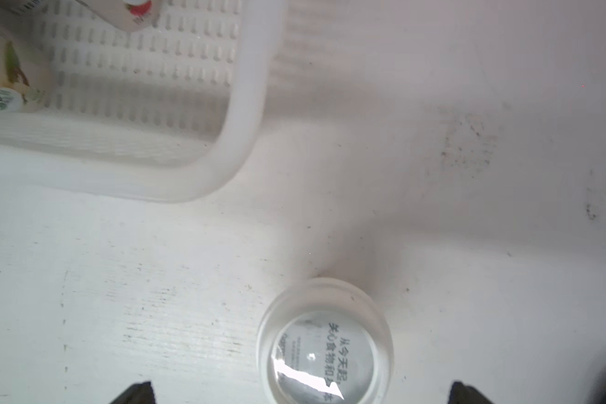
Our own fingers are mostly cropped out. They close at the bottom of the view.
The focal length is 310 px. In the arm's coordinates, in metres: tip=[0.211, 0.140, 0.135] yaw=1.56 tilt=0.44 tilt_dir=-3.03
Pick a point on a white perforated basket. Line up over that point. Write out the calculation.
White perforated basket: at (246, 131)
Where the gripper would land: (302, 331)
Error right in the image ≈ -0.021 m
Error up in the image ≈ 0.084 m
Image right, in the arm's axes = (cos(yaw), sin(yaw)) = (cos(1.56), sin(1.56)) = (0.011, 1.000)
Image up, in the arm's axes = (-sin(yaw), cos(yaw)) = (-1.000, 0.011)
Move = error right * image right + error up * image up = -0.021 * (0.011, 1.000) + 0.084 * (-1.000, 0.011) = (-0.084, -0.020) m
Target = tip + move = (0.211, 0.140) + (-0.084, -0.020) = (0.127, 0.120) m
Distance to move = sqrt((-0.084)^2 + (-0.020)^2) = 0.086 m
Lined up before moving (within 0.02 m)? 0.086 >= 0.02, so no
